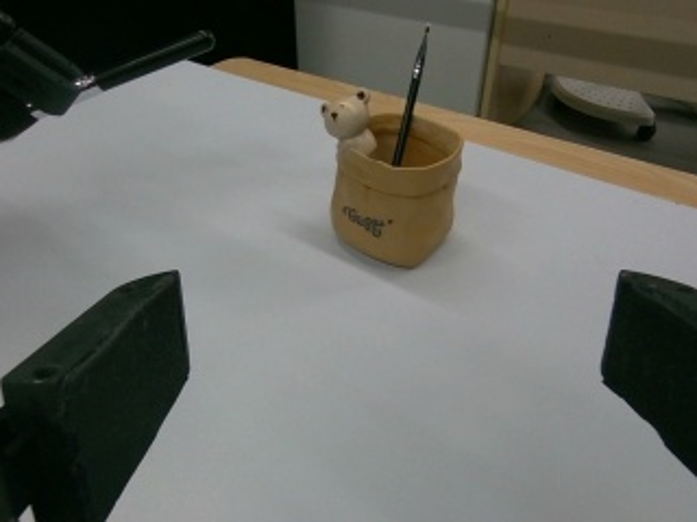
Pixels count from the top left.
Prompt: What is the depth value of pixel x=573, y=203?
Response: 0.368 metres

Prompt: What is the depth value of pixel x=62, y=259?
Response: 0.332 metres

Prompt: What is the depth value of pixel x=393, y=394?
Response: 0.244 metres

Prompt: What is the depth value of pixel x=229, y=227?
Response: 0.356 metres

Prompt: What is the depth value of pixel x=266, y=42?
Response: 1.675 metres

